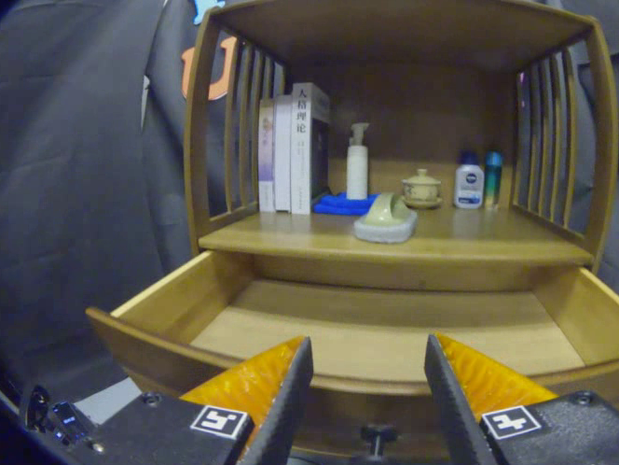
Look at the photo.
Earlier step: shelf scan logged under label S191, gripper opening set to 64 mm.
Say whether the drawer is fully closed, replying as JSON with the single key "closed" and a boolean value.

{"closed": false}

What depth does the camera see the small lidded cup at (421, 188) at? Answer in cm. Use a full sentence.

From the viewpoint of this photo, the small lidded cup at (421, 188) is 53.6 cm away.

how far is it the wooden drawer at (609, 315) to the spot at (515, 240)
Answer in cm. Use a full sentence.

Taking depth into account, the wooden drawer at (609, 315) and the spot at (515, 240) are 18.1 cm apart.

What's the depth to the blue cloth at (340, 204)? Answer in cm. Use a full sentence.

The depth of the blue cloth at (340, 204) is 52.5 cm.

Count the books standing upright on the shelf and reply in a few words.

Three books

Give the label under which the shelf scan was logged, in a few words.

Label S191

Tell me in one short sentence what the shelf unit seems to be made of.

The shelf unit seems to be made of wood.

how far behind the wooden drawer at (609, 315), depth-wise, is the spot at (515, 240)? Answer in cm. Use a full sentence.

Relative to the camera, the spot at (515, 240) is deeper than the wooden drawer at (609, 315) by 15.3 cm.

